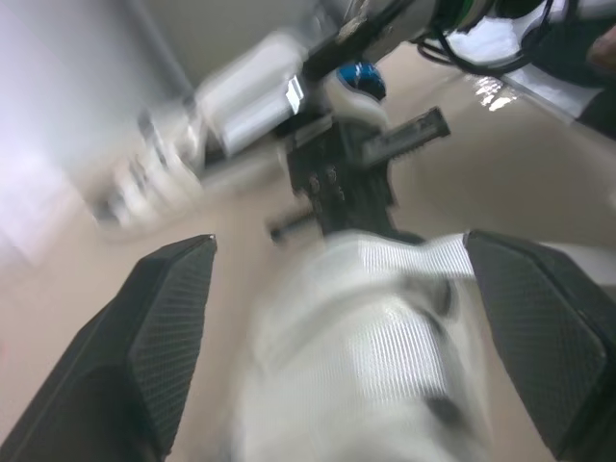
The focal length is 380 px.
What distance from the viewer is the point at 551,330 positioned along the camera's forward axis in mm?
67

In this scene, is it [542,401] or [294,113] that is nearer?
[542,401]

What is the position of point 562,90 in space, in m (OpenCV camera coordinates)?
(0.203, -0.111, 0.306)

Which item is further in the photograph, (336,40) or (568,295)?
(336,40)

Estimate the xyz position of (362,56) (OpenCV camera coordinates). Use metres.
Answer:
(0.022, -0.073, 0.162)

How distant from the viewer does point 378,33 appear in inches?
5.81

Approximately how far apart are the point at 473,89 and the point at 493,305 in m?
0.345

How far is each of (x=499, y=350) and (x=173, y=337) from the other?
0.230ft

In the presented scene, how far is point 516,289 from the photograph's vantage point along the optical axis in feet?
0.257

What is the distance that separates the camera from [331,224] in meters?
0.194

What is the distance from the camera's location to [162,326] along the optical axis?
6.7cm

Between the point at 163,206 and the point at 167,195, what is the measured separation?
1.5 centimetres

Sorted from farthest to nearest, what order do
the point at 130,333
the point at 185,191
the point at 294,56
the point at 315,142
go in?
the point at 185,191 → the point at 315,142 → the point at 294,56 → the point at 130,333

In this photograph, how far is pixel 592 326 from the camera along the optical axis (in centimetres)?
5.9

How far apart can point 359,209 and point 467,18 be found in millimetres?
171

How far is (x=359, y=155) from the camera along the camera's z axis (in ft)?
0.604

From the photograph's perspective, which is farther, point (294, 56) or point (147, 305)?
point (294, 56)

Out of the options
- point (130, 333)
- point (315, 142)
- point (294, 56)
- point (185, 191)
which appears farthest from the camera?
point (185, 191)

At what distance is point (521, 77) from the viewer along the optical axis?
34.9 centimetres

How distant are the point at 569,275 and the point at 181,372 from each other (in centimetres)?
7.5

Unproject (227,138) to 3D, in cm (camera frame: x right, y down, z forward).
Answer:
(-3.5, -3.7, 15.7)

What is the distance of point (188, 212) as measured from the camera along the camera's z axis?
425 millimetres
